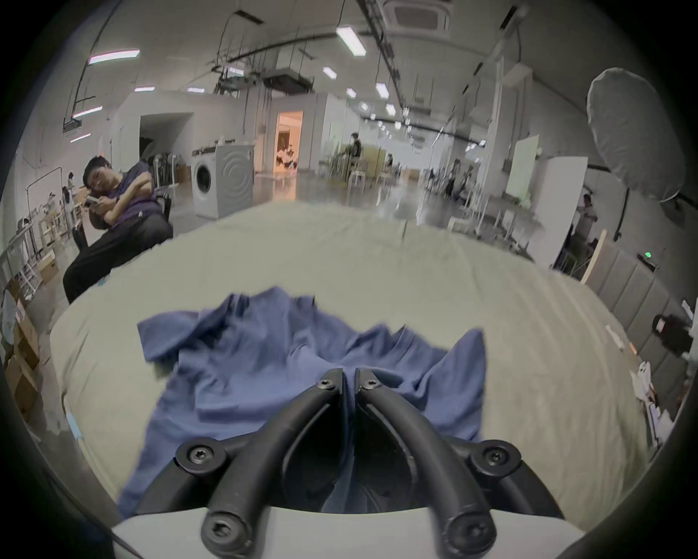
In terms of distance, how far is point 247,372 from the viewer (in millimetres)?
204

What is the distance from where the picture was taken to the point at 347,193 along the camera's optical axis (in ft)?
13.966

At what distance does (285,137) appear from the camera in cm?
570.9

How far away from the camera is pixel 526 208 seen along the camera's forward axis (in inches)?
95.99

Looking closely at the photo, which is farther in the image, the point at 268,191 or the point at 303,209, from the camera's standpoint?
the point at 268,191

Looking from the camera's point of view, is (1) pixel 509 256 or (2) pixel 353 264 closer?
(2) pixel 353 264

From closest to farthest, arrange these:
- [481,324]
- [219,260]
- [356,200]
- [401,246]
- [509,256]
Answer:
[481,324] < [219,260] < [401,246] < [509,256] < [356,200]

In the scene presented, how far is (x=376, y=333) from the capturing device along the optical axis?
0.277m

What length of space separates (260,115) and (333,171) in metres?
3.505

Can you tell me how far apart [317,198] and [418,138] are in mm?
4784

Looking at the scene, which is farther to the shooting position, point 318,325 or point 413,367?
point 318,325

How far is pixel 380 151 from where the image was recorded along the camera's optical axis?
603.8 centimetres

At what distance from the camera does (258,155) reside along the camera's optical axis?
5.806 m

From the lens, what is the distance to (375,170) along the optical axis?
6.328m

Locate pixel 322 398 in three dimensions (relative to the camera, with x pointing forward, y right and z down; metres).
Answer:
(0.076, -0.011, 0.048)

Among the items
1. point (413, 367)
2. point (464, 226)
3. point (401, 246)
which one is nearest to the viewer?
point (413, 367)

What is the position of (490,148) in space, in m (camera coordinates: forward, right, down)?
(3.971, 3.818, -3.553)

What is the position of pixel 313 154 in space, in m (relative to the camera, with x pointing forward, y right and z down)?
(5.909, -1.178, -4.101)

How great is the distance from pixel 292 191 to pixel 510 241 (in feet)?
14.720

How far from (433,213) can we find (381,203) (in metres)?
1.085

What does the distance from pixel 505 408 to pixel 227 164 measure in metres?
2.588

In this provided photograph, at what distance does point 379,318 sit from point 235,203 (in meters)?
2.407

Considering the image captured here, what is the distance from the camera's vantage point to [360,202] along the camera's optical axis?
369.6 cm
